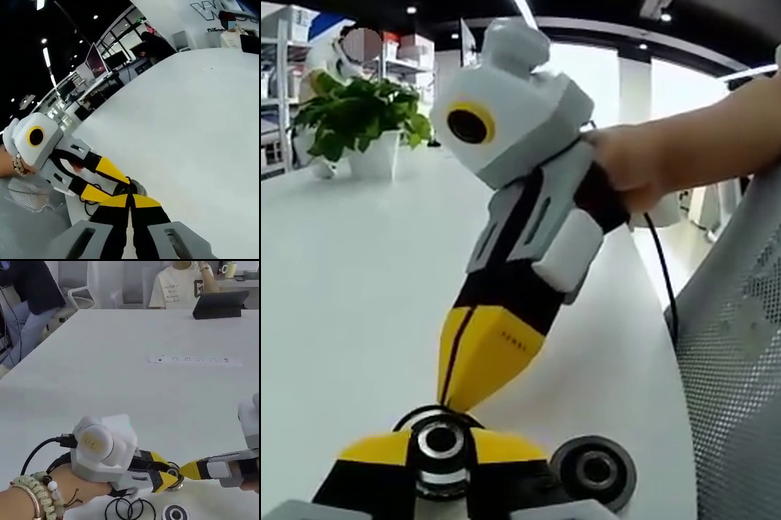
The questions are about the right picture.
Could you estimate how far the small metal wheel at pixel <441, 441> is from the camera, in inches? 4.4 inches
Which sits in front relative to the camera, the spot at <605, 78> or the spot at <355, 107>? the spot at <355, 107>
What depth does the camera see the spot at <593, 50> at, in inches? 186.8 inches
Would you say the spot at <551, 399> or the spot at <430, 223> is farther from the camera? the spot at <430, 223>
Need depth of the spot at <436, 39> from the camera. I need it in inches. 182.7 inches
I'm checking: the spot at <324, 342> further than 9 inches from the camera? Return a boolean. false
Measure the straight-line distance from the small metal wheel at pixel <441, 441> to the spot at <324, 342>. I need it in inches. 4.8 inches
